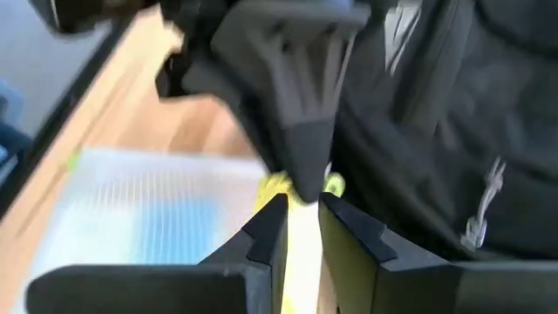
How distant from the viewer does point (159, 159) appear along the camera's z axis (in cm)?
24.1

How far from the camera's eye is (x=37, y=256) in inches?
8.08

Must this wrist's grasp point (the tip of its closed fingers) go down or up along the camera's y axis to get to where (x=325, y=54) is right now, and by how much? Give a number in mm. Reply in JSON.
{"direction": "up", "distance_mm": 61}

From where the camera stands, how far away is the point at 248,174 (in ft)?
0.778

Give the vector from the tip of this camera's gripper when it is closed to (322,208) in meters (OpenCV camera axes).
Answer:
(0.004, -0.001, -0.011)

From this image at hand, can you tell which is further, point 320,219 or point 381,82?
point 381,82

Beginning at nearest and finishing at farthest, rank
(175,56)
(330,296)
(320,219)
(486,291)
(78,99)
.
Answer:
1. (486,291)
2. (320,219)
3. (175,56)
4. (330,296)
5. (78,99)

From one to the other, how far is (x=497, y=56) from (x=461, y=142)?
0.335 feet

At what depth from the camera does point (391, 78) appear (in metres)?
0.228

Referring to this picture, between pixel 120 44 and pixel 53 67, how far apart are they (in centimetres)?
6.7

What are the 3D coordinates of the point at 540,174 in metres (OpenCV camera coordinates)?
(0.194, 0.012, 0.207)

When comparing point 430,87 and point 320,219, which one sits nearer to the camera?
point 320,219

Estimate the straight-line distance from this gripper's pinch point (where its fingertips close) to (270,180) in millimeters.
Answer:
23

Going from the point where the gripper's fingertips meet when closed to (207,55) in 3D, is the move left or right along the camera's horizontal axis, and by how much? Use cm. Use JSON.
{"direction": "left", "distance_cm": 4.3}

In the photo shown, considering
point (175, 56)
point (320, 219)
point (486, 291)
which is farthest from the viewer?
point (175, 56)

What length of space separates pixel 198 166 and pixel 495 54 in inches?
11.22

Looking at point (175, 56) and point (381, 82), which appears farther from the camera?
point (381, 82)

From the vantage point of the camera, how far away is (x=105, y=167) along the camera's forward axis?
0.773 ft

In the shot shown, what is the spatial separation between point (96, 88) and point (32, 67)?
0.231 ft

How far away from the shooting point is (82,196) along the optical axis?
22.5 centimetres

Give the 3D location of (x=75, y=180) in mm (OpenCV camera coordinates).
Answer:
(-169, 18, 230)

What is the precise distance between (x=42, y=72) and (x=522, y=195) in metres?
0.428

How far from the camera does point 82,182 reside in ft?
0.753

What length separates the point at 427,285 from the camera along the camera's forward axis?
0.041 meters

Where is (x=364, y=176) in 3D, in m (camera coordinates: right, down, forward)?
(0.063, 0.014, 0.208)

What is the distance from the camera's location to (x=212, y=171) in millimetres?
237

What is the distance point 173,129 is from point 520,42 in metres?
0.327
